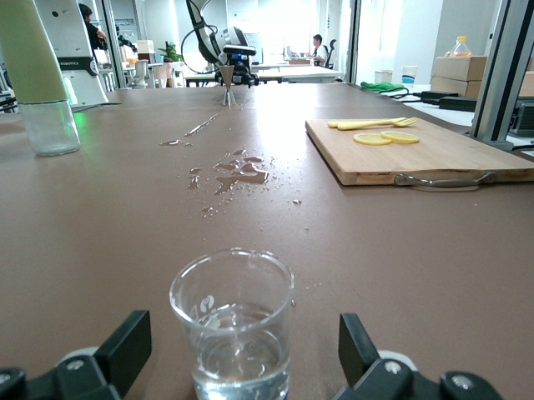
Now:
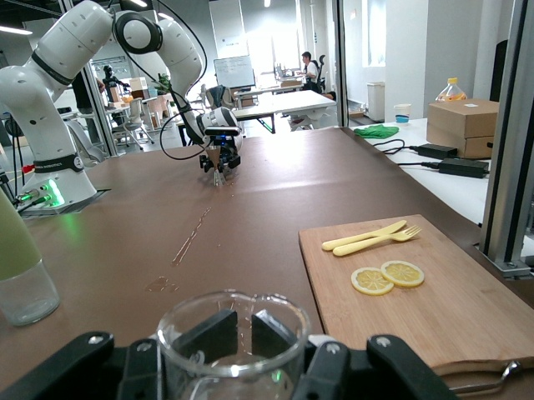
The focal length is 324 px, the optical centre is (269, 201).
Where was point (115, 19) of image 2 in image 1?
out of view
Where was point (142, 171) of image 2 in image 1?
[151, 96]
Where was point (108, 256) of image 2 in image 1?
[123, 131]
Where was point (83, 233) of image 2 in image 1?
[97, 121]
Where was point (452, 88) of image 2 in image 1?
[460, 46]
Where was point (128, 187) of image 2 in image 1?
[138, 102]
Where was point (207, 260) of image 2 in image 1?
[218, 135]
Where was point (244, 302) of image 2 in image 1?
moved
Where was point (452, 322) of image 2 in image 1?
[441, 156]
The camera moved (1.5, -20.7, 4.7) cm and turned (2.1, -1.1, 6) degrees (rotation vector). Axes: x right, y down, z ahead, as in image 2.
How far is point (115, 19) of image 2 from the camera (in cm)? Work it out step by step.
In image 1: out of view, so can't triangulate
Depth by eye ≈ 86.1 cm
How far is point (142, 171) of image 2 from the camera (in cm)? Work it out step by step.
In image 1: (151, 96)
Lens distortion: small
With the camera's turn undone = (151, 96) rotated by (-2.1, 1.1, -6) degrees = (150, 122)
Parallax in y = 122 - 171 = -49 px
Pixels from centre = 122 - 201 = -79 px
Depth = (focal length * move down - pixels from centre * move ahead) / parallax = (324 * (-20.7) - (-79) * 4.7) / (-49) = (-6706.8 - (-371.3)) / (-49) = -6335.5 / (-49) = 129.3 cm
